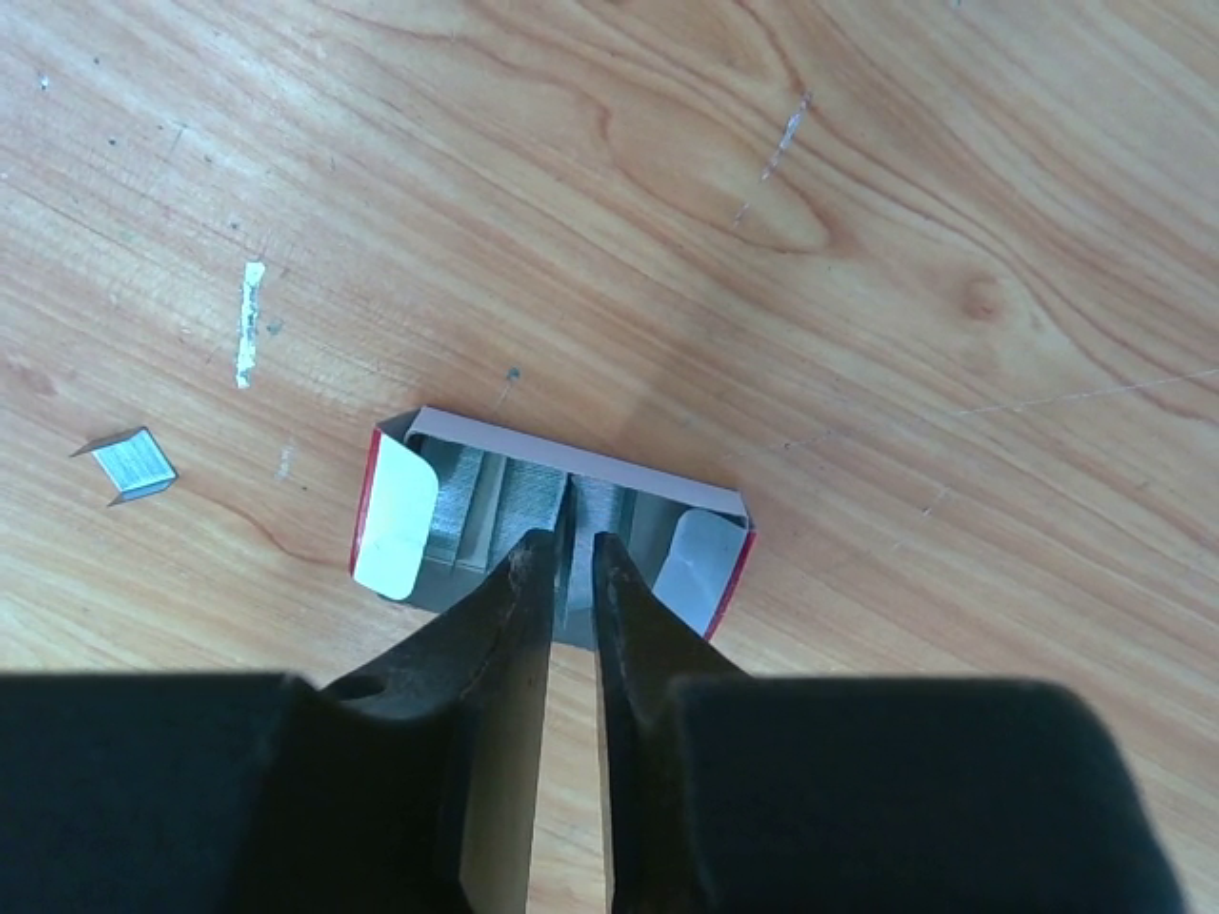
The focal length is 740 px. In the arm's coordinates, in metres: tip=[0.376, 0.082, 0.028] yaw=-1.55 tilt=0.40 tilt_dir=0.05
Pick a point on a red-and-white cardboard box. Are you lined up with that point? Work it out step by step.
Red-and-white cardboard box: pixel (425, 551)
Where the gripper would land: (572, 544)
Offset right in the image ~ -0.029 m
Offset up in the image ~ 0.001 m
Image right, in the arm's axes = (cos(yaw), sin(yaw)) = (cos(-1.55), sin(-1.55)) = (0.021, -1.000)
Image up, in the arm's axes = (-sin(yaw), cos(yaw)) = (1.000, 0.021)
Move = offset right * image right + offset up * image up = -0.029 * (0.021, -1.000) + 0.001 * (1.000, 0.021) = (0.000, 0.029) m
Target = tip + move = (0.376, 0.082) + (0.000, 0.029) = (0.376, 0.111) m
Length of the move = sqrt(0.000**2 + 0.029**2) = 0.029 m
Lined up (within 0.02 m)? 0.029 >= 0.02, so no
